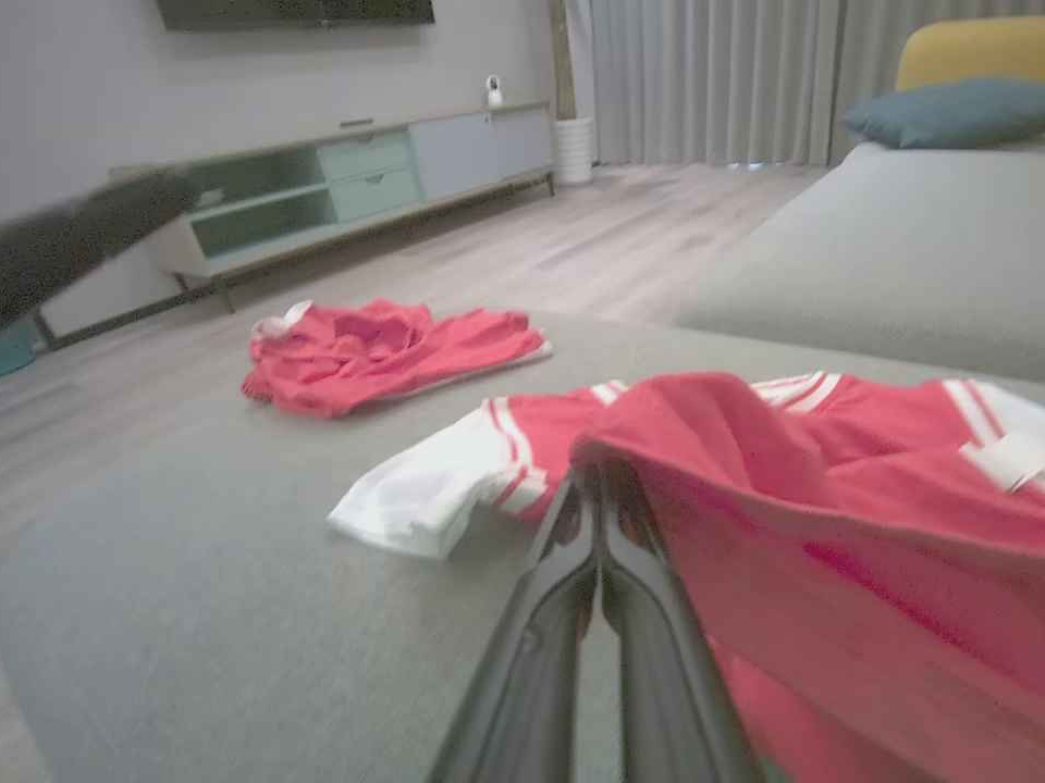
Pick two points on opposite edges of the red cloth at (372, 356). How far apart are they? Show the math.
Physical size ~ 23.6 cm
Endpoints: (256, 366), (545, 342)
Size in pixels = sqrt((545 - 256)**2 + (366 - 342)**2) = 290 px
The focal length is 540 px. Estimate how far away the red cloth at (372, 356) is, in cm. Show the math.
Distance from the camera = focal length * physical size / size in pixels = 540 * 23.6 / 290 = 43.9 cm
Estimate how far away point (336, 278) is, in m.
2.09
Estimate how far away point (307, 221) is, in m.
2.11
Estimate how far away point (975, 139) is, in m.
1.29
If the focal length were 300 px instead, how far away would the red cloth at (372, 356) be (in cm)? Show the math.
Distance from the camera = focal length * physical size / size in pixels = 300 * 23.6 / 290 = 24.4 cm
